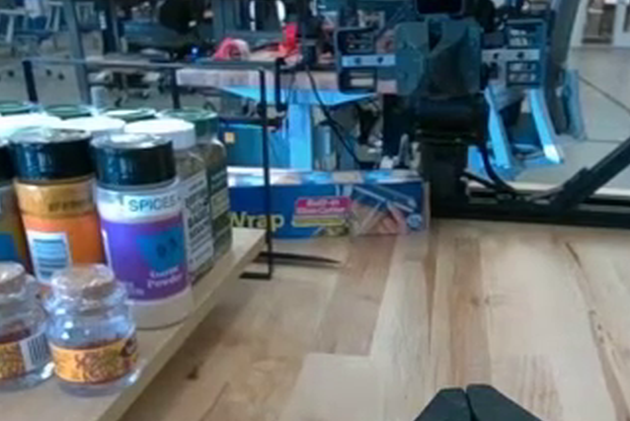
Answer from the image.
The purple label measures 1.6 inches across.
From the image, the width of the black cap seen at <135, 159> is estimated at 1.5 inches.
